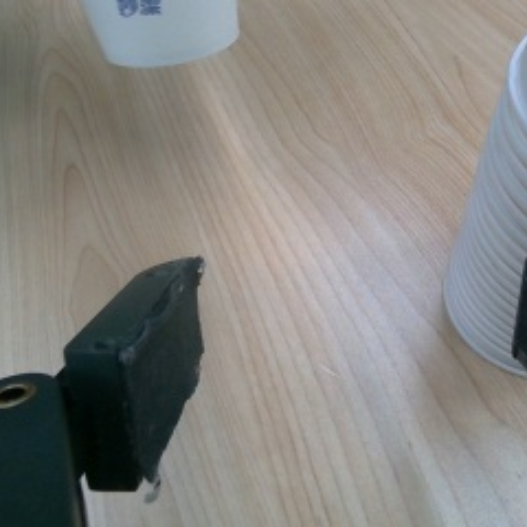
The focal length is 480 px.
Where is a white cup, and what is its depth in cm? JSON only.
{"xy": [154, 34], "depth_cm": 16.7}
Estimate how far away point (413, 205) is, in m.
0.224
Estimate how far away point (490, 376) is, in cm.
17.9
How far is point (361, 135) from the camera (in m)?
0.251
